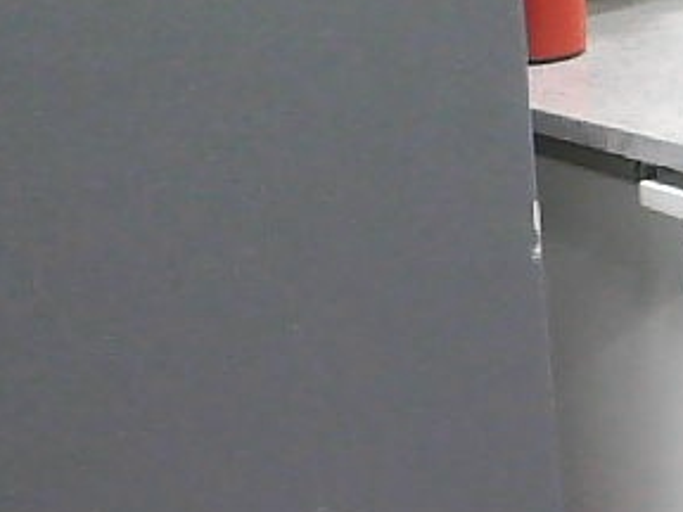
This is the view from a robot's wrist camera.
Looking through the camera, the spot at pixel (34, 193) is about 0.391 metres away.
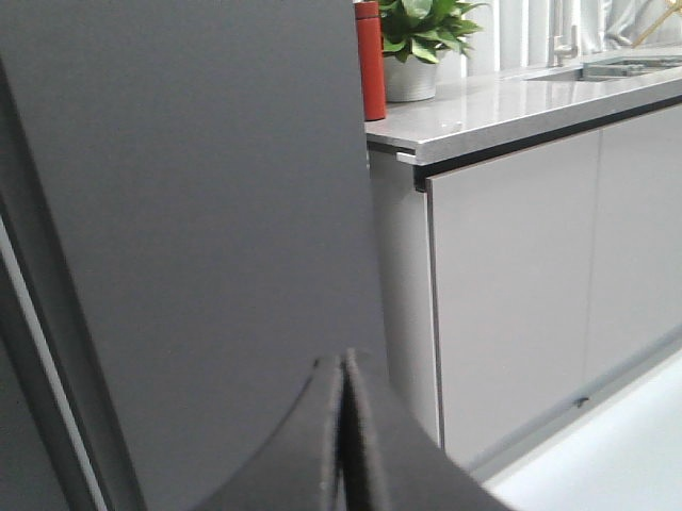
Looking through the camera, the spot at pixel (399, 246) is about 1.066 metres away.
